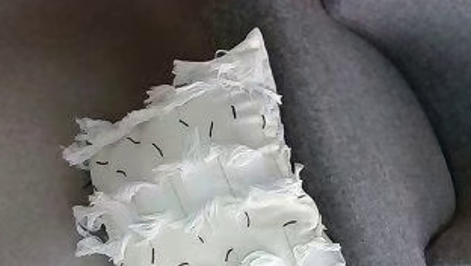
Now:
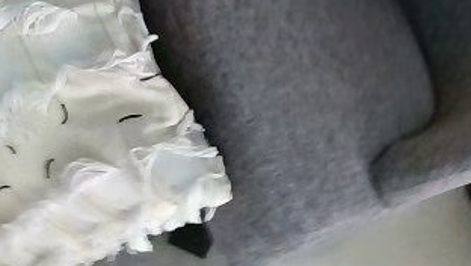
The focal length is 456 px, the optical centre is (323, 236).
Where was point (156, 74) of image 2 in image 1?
[305, 193]
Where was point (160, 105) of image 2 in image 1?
[308, 214]
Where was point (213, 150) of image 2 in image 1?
[337, 245]
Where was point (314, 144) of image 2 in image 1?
[395, 239]
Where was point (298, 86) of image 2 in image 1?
[384, 197]
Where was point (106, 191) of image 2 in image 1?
out of view
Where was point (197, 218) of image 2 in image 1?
out of view
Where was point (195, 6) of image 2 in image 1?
[325, 143]
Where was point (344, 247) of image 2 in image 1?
out of view
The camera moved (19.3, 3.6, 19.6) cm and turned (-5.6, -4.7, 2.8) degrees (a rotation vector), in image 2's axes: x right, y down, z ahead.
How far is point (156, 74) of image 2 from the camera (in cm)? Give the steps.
In image 1: (305, 193)
Lens distortion: small
Corrected for the turn = (305, 193) rotated by (5.6, 4.7, -2.8) degrees = (339, 147)
Shift in x = 339 - 156 = 183 px
Pixels from centre = 339 - 323 = 16 px
Depth = (focal length · move right - pixels from centre · move ahead) / shift = (456 · 19.3 - 16 · 19.6) / 183 = (8800.8 - 313.6) / 183 = 8487.2 / 183 = 46.4 cm
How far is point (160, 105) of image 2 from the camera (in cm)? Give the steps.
In image 1: (308, 214)
Lens distortion: small
Corrected for the turn = (308, 214) rotated by (5.6, 4.7, -2.8) degrees = (343, 169)
Shift in x = 343 - 160 = 183 px
Pixels from centre = 343 - 323 = 20 px
Depth = (focal length · move right - pixels from centre · move ahead) / shift = (456 · 19.3 - 20 · 19.6) / 183 = (8800.8 - 392) / 183 = 8408.8 / 183 = 45.9 cm
